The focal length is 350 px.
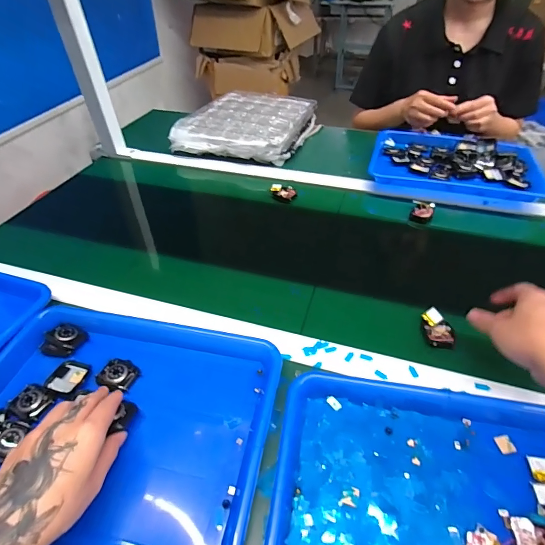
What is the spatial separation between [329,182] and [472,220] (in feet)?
0.94

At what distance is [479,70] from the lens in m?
0.84

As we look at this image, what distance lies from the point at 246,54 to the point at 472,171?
58.05 inches

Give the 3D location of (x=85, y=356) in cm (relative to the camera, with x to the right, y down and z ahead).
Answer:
(-23.5, 10.6, 44.6)

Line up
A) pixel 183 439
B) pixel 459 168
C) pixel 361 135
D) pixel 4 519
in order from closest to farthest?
pixel 4 519, pixel 183 439, pixel 459 168, pixel 361 135

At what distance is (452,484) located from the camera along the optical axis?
1.106 feet

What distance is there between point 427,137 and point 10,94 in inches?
52.30

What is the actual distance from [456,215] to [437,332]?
0.31 meters

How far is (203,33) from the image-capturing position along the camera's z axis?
1.73 meters

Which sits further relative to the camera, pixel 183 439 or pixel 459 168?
pixel 459 168

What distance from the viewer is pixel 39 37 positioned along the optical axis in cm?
112.5

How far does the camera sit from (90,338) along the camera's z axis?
18.11 inches

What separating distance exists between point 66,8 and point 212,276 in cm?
73.8

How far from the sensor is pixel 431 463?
350 millimetres

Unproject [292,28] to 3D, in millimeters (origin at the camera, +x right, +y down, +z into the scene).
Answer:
(95, -1151, 1675)

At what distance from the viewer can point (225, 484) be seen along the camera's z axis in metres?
0.34

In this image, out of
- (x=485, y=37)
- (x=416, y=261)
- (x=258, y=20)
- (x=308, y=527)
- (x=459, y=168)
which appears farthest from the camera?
(x=258, y=20)

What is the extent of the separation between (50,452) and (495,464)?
407mm

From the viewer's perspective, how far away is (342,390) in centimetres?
40.0

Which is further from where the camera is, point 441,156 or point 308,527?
point 441,156

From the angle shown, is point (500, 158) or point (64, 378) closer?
point (64, 378)

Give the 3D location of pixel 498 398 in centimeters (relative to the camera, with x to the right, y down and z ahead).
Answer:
(25.1, 14.0, 39.5)

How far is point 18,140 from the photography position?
3.935ft
